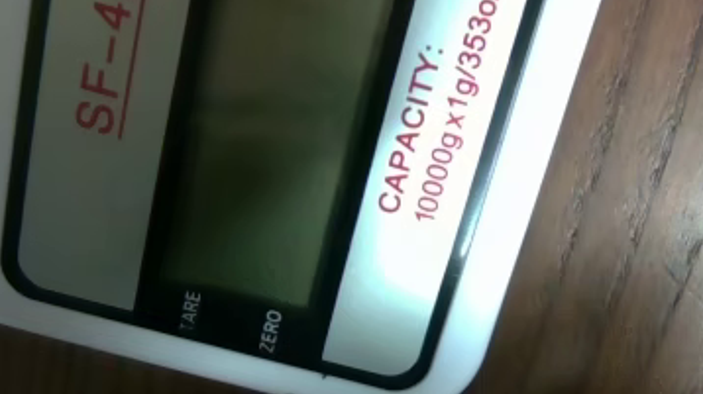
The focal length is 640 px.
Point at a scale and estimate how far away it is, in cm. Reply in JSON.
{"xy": [169, 146], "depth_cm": 7.6}
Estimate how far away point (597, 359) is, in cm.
9.7
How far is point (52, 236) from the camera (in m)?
0.08
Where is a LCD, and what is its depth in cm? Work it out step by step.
Position in the image: (287, 46)
Endpoints: (196, 86), (359, 122)
Apparent size = √((359 - 196)² + (122 - 86)²) = 167 px
Physical size ≈ 1.9 cm
Depth = focal length × physical size / apparent size = 640 × 1.9 / 167 = 7.3 cm
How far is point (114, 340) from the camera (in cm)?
8.2
